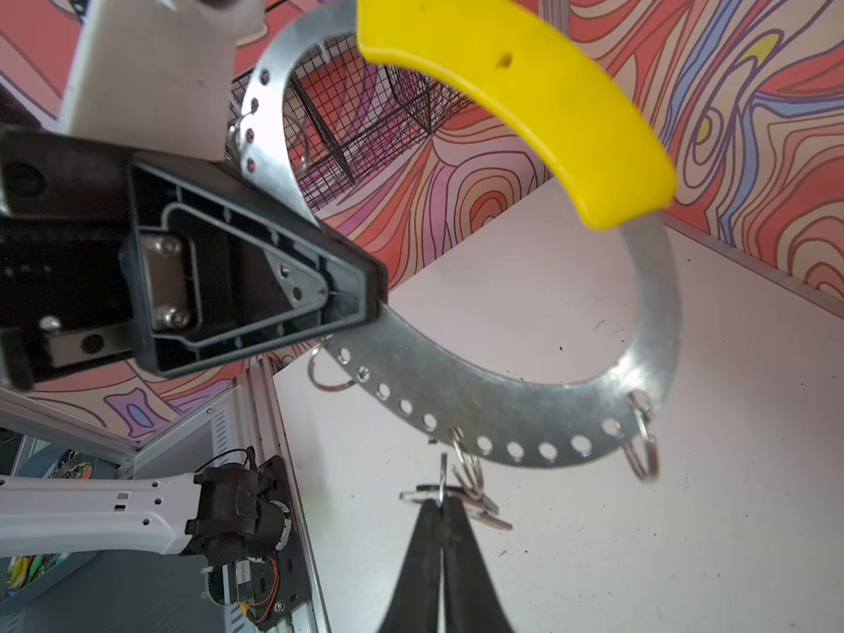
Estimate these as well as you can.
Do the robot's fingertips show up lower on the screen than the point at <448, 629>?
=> Nope.
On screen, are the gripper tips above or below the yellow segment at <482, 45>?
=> Below.
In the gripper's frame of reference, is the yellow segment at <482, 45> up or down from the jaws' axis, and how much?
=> Up 10.1 cm.
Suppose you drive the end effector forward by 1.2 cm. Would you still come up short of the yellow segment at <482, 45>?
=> Yep.
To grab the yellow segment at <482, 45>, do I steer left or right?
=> Right.
